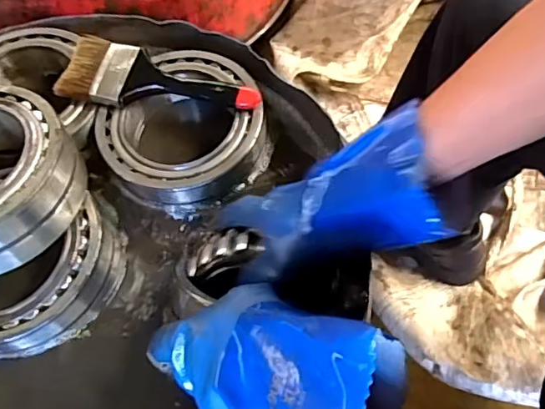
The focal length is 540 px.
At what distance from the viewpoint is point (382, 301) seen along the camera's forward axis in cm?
77.0

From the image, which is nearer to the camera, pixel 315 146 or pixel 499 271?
pixel 315 146

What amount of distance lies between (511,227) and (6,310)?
72.4cm

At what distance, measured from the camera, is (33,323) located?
450mm

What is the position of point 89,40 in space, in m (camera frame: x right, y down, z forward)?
(-0.186, -0.167, 0.567)

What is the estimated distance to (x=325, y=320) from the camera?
1.076 ft

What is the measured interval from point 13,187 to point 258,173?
0.733 ft

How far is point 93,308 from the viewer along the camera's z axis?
0.503m

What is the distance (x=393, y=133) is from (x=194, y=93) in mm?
239

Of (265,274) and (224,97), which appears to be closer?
(265,274)

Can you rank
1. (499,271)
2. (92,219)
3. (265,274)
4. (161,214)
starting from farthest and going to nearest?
1. (499,271)
2. (161,214)
3. (92,219)
4. (265,274)

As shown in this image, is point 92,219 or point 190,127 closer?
point 92,219

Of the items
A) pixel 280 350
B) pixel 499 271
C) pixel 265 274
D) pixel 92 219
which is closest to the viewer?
pixel 280 350

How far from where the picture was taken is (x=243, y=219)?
47.3cm

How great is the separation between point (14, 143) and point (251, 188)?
0.736 ft

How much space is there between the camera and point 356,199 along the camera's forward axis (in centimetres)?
38.1

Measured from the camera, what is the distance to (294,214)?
419mm

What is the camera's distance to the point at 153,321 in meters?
0.496

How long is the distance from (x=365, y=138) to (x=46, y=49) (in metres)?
0.390

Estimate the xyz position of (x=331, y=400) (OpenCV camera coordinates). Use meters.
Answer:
(0.034, 0.113, 0.311)

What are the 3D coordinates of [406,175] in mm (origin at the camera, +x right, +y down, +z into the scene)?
(88, -19, 351)

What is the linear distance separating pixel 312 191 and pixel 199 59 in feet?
0.777

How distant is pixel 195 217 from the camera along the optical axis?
540mm
